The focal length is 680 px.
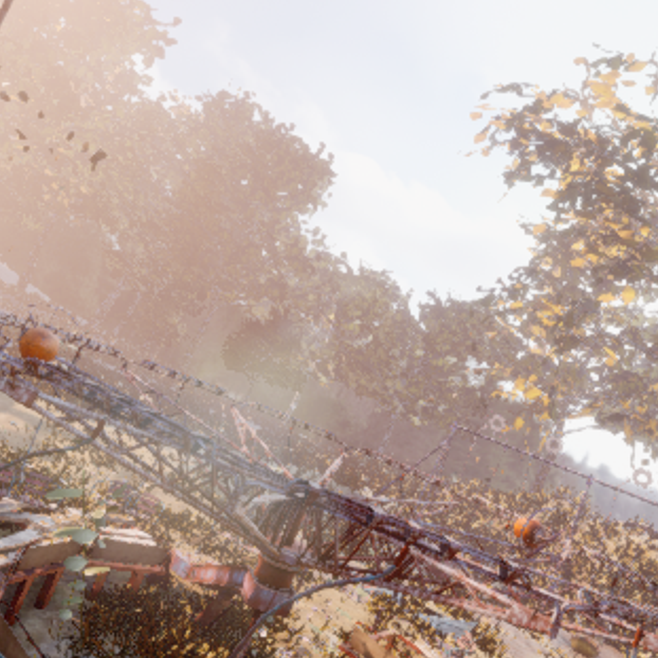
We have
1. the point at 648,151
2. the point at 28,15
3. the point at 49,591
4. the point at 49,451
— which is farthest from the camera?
the point at 28,15

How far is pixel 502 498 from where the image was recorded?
147 ft

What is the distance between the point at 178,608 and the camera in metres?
12.4

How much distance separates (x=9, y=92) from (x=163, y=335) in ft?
90.4

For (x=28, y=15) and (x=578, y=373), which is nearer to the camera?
(x=578, y=373)

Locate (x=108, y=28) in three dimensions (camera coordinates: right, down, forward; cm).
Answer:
(-2155, -2965, 6569)

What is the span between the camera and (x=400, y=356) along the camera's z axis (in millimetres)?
68760

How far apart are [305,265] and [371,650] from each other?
57.0 metres

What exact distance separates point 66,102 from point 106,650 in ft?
198

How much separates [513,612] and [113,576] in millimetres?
9633

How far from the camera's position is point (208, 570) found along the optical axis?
39.6 ft

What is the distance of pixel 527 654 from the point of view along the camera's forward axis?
21661 millimetres

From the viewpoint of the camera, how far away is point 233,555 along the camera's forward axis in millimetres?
16454

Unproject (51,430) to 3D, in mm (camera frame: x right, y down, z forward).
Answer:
(-9023, 3260, 22301)

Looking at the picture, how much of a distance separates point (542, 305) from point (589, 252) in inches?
158

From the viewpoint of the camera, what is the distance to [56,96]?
60.9 m

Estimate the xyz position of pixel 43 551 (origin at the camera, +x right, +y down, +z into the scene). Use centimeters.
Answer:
(-425, 329, 1025)

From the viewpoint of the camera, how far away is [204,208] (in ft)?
222

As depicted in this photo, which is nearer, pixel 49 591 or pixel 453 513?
pixel 49 591

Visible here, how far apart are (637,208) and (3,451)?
2957cm

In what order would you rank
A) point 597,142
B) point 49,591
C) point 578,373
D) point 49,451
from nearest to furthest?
point 49,451 < point 49,591 < point 597,142 < point 578,373

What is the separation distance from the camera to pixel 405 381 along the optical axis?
66.2 metres

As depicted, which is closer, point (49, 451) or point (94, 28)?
point (49, 451)
